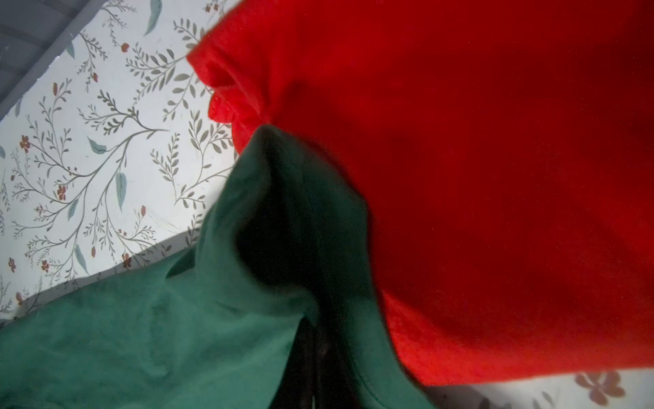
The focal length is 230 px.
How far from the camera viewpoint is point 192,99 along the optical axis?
16.7 cm

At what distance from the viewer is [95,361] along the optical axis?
20.4 cm

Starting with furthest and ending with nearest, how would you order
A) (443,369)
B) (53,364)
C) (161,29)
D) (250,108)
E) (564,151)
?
1. (53,364)
2. (161,29)
3. (250,108)
4. (443,369)
5. (564,151)

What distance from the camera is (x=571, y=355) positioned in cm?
7.5

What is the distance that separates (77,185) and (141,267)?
0.11 meters

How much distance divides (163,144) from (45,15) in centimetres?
19.7

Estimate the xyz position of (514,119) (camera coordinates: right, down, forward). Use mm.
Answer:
(66, -25, 76)

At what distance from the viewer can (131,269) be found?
8.04 inches

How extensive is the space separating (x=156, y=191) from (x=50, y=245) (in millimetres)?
176

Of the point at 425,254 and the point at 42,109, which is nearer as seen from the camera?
the point at 425,254

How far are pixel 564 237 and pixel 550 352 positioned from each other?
3.7cm

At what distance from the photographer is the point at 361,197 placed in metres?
0.09

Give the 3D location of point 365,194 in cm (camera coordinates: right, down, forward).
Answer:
(2.0, -0.2, 9.4)

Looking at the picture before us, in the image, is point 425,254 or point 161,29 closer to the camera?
point 425,254

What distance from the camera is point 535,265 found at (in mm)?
76

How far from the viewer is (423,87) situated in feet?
0.28

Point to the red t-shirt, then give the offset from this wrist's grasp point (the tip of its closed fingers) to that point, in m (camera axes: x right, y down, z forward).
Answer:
(460, 178), offset (0.053, -0.058, -0.011)

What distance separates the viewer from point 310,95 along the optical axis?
0.10 metres
